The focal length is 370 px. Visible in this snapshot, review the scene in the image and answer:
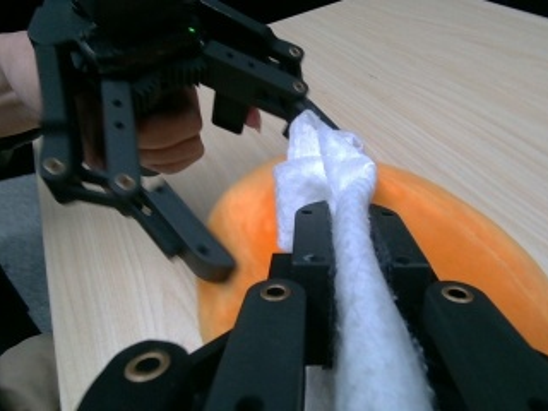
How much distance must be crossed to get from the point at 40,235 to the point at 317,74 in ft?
4.040

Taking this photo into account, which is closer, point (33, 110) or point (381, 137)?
point (33, 110)

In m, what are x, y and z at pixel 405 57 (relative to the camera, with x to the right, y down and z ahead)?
(0.153, -0.173, 0.420)

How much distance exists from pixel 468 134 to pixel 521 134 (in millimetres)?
43

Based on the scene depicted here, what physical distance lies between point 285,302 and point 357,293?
0.016 metres

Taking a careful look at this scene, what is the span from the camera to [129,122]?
0.486ft

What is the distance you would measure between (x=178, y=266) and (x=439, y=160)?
0.216 m

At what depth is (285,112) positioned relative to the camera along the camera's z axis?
0.174 m

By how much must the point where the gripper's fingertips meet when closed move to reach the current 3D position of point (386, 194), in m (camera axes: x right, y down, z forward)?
(0.020, -0.010, 0.014)

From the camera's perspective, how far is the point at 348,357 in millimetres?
63

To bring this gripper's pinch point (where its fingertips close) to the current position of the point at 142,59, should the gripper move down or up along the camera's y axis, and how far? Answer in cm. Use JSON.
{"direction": "up", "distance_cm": 6.7}

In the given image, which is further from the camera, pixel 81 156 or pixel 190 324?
pixel 190 324

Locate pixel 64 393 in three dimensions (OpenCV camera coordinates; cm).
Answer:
(-11.4, 10.2, 21.2)

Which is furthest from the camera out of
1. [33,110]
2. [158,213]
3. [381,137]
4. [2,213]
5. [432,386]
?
[2,213]

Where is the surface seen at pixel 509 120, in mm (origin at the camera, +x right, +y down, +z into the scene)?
(210, -76, 313)

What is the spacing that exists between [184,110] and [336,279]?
14.7 centimetres

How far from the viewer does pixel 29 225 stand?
135.2 cm

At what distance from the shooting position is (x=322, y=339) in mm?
73

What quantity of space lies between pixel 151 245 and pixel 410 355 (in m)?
0.244

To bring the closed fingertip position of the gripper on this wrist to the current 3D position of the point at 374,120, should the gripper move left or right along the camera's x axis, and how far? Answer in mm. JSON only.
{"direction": "right", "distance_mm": 76}

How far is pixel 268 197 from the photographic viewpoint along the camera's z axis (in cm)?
13.3

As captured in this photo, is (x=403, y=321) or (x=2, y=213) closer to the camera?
(x=403, y=321)

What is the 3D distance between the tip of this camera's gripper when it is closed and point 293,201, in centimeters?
1.6

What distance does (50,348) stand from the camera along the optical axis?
34.4 centimetres

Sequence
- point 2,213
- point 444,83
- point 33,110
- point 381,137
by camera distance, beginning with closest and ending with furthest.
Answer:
point 33,110 → point 381,137 → point 444,83 → point 2,213

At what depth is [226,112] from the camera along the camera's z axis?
19.8 cm

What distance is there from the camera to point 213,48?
0.171m
